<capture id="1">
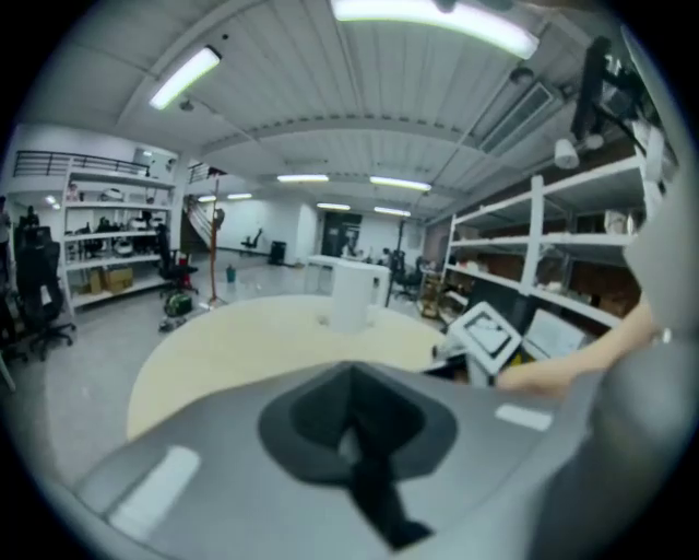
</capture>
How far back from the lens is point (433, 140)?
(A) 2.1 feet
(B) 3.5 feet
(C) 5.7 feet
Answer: C
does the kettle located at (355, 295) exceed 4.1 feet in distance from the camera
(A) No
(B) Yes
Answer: A
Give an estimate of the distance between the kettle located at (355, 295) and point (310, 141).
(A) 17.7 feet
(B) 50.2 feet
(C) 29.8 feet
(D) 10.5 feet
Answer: D
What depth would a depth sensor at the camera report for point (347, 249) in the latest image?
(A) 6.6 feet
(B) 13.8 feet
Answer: B
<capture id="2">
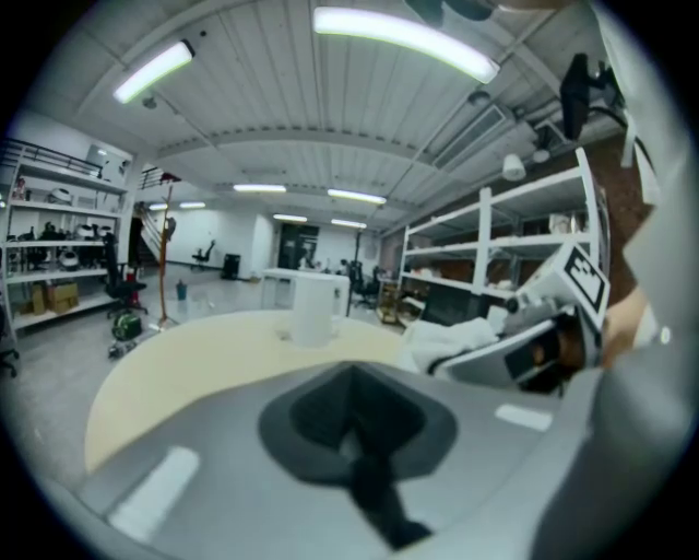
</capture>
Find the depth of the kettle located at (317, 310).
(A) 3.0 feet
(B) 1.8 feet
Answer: B
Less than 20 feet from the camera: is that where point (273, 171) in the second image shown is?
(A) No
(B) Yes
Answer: B
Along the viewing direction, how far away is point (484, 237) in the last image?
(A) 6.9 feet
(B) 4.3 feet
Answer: B
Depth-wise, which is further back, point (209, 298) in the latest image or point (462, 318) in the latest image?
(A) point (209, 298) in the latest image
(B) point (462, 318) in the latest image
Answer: A
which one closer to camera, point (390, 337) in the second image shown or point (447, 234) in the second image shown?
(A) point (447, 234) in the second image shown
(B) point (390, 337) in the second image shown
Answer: B
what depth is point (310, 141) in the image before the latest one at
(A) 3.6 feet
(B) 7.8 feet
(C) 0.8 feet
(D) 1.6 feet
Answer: B
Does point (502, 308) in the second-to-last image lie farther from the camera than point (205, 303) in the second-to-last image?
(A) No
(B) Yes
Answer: A
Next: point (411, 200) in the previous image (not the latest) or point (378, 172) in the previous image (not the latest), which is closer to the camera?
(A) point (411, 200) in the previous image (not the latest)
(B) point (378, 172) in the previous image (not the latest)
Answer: B
